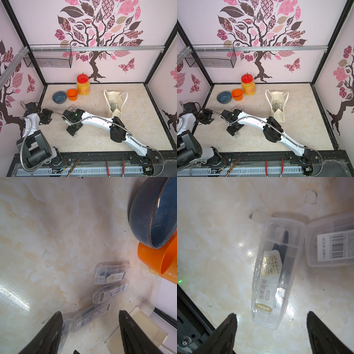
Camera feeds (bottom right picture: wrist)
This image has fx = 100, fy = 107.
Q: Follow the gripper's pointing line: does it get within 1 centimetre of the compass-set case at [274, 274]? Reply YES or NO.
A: NO
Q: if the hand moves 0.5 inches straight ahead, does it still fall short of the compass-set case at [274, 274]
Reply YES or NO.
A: YES
